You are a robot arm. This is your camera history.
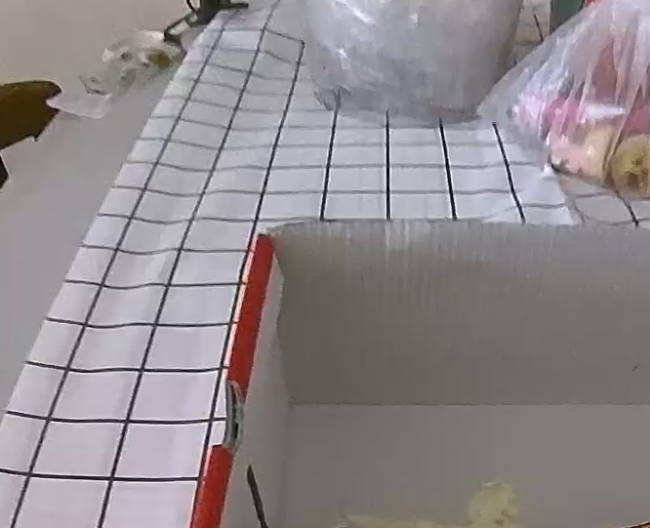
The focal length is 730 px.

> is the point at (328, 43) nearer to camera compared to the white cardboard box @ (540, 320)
No
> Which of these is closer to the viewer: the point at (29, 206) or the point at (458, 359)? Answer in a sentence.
The point at (458, 359) is closest.
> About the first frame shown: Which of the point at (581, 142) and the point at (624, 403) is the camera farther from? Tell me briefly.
the point at (581, 142)
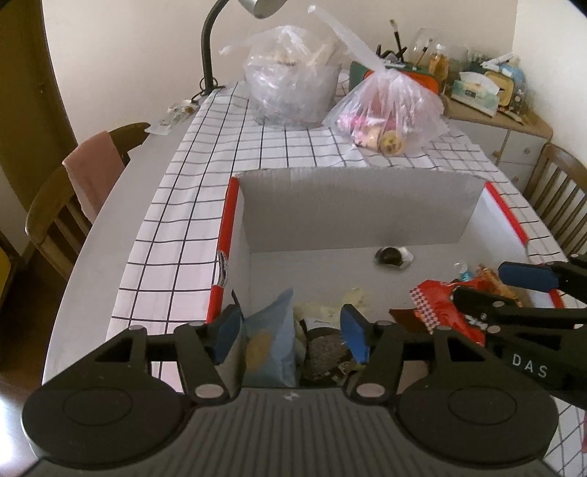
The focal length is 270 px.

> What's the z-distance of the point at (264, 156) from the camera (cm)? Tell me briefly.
45.4 centimeters or so.
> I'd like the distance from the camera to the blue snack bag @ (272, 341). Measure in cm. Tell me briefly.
17.9 centimeters from the camera.
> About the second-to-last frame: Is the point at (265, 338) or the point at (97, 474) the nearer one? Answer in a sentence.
That would be the point at (265, 338).
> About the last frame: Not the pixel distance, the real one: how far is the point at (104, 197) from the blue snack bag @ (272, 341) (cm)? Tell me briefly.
Around 62.3 centimeters, point to point.
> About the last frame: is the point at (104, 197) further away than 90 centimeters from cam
No
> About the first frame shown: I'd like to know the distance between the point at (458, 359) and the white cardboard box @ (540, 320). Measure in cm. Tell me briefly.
Roughly 4.3 centimeters.
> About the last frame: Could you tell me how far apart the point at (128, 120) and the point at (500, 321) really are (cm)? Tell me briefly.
Around 105.7 centimeters.
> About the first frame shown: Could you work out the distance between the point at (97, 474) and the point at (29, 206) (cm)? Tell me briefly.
28.9 centimeters or so.
